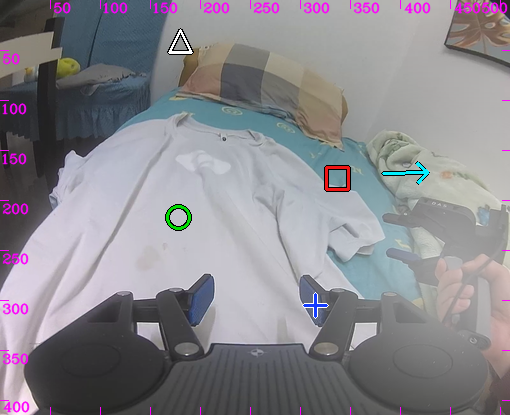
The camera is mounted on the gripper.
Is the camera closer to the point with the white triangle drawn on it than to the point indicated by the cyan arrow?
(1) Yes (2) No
2
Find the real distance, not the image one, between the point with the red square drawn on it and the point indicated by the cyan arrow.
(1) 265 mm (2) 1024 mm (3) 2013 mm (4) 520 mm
1
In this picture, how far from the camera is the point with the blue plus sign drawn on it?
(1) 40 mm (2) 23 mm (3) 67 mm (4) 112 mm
4
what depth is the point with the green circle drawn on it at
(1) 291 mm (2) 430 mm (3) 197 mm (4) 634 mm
1
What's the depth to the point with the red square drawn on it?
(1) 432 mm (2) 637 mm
2
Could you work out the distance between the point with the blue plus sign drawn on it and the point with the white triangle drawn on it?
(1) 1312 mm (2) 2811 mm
1
